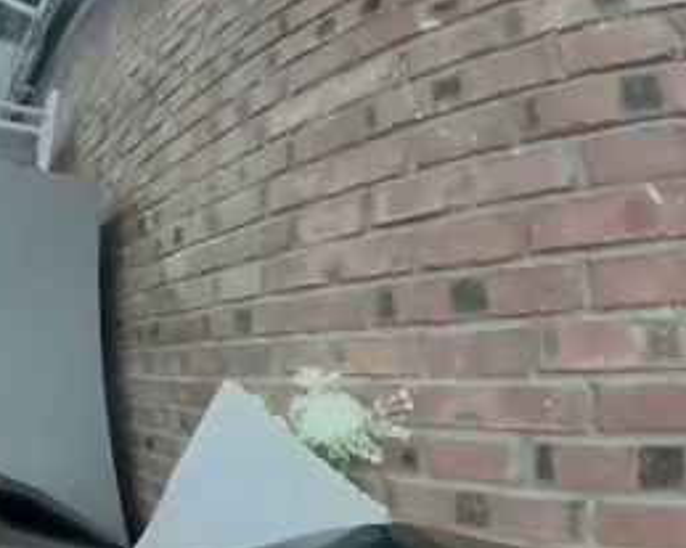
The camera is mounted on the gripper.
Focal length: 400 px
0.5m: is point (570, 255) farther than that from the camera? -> no
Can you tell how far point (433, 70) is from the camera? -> 0.445m
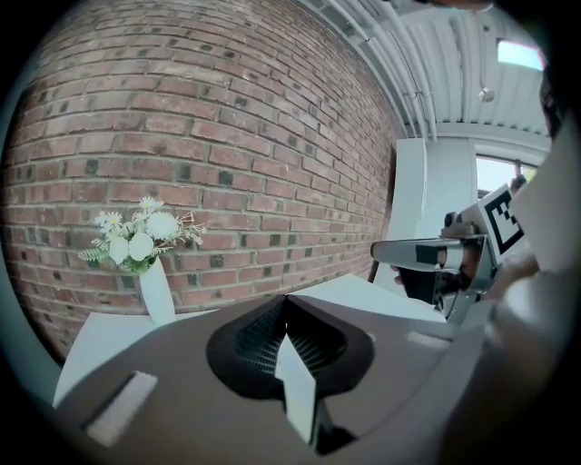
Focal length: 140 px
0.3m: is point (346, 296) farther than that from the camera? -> yes
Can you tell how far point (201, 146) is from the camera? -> 0.274m
